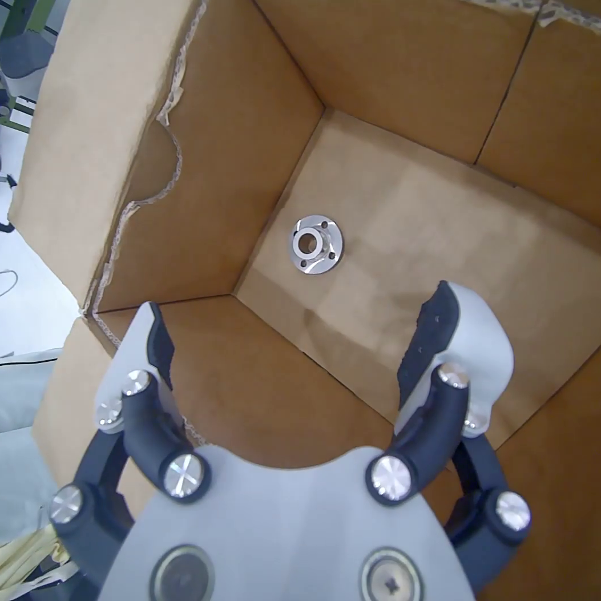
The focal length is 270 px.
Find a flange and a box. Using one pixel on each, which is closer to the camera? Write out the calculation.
Flange: at (317, 245), depth ≈ 24.4 cm
Box: at (399, 73), depth ≈ 14.3 cm
Depths: 14.3 < 24.4
Closer to the camera: box
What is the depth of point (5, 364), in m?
0.546
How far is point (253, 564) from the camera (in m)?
0.044
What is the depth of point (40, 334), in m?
1.716
